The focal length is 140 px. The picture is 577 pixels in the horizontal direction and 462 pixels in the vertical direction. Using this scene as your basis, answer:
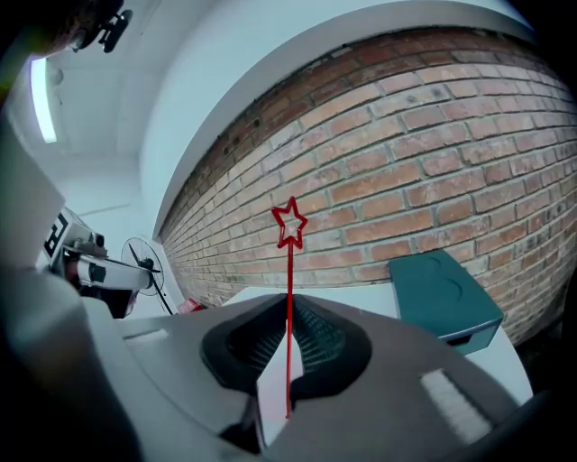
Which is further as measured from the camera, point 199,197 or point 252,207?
point 199,197

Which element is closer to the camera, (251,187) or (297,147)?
(297,147)

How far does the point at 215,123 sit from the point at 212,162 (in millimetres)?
235

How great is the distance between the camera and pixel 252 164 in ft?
1.52

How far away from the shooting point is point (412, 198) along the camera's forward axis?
256mm

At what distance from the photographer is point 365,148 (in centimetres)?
28.3

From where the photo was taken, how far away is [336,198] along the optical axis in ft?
1.15

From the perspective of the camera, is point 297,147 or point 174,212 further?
point 174,212

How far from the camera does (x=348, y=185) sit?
328 millimetres

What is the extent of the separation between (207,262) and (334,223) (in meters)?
0.87

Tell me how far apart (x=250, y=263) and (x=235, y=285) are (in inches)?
9.50

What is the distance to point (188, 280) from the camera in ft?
4.16

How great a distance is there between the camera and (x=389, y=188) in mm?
279

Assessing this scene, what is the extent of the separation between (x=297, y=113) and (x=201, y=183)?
0.63m

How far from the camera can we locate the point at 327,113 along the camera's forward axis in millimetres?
301

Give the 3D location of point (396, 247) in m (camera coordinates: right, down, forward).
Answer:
(0.273, 0.049, 0.299)

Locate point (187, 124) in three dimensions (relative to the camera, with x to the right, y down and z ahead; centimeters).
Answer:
(-43.4, -44.1, 41.0)

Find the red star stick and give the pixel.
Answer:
(289, 270)
